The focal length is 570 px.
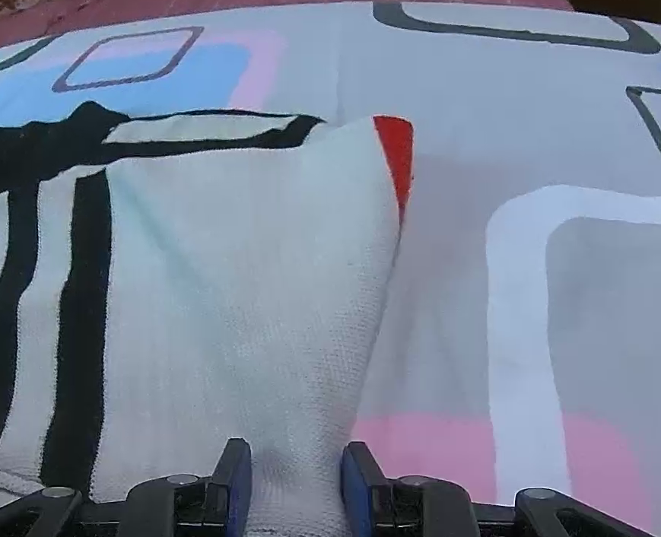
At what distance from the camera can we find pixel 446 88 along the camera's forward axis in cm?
34.9

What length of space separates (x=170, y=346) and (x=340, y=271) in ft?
0.22

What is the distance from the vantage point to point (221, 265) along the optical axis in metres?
0.22

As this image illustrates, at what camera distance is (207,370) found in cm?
19.0

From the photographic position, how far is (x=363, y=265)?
20.9 cm

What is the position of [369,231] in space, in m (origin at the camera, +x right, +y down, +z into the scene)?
(0.015, -0.014, 0.221)

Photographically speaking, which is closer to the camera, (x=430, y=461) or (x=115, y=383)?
(x=430, y=461)

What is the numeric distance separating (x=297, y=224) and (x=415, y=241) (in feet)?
0.17

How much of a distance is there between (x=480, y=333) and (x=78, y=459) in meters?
0.15

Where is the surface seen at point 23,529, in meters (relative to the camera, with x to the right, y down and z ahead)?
(-0.049, 0.041, 0.075)

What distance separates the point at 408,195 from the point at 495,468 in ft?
0.46

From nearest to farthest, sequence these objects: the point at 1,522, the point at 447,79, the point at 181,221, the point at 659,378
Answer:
the point at 1,522
the point at 659,378
the point at 181,221
the point at 447,79

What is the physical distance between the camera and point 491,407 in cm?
18.0

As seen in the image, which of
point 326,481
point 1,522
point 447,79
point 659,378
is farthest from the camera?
point 447,79

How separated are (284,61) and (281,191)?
187 mm

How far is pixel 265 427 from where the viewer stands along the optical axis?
16.8 cm

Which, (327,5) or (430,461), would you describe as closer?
(430,461)

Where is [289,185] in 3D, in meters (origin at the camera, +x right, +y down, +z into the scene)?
(-0.018, -0.037, 0.251)

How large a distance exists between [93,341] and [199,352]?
0.04m

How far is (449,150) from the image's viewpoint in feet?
0.96

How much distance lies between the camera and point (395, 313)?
8.33 inches

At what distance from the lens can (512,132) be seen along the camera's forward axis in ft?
1.01

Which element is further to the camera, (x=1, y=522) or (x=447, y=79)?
(x=447, y=79)
